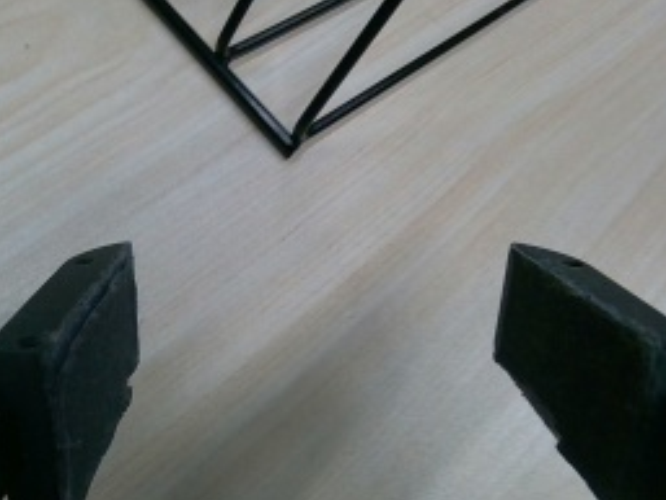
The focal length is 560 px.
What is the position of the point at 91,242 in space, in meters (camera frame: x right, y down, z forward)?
(-0.058, -0.002, 0.129)

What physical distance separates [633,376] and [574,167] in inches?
4.83

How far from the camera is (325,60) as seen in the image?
0.561 feet

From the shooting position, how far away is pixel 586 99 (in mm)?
195

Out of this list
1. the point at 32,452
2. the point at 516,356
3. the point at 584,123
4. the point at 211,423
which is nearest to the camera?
the point at 32,452

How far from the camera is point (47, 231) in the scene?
0.415ft

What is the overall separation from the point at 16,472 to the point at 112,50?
0.400ft

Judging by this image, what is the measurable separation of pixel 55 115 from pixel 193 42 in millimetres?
44

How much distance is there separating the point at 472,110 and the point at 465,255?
0.050 metres

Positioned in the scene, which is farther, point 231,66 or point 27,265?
point 231,66

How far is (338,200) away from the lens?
0.153m

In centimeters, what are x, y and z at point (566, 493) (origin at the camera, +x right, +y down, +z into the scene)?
(5.4, 5.7, 13.8)

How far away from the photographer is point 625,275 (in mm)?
170

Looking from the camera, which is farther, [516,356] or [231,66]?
[231,66]

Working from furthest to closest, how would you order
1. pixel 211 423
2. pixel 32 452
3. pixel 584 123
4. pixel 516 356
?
pixel 584 123, pixel 211 423, pixel 516 356, pixel 32 452

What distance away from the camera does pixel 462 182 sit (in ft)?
0.547

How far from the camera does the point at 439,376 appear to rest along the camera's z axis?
0.141 metres

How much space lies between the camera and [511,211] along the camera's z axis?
16.8 centimetres

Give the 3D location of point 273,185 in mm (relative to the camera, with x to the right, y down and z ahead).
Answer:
(-16, -17, 149)

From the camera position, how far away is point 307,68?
0.168m

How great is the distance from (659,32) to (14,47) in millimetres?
221

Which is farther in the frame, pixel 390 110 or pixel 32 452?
pixel 390 110
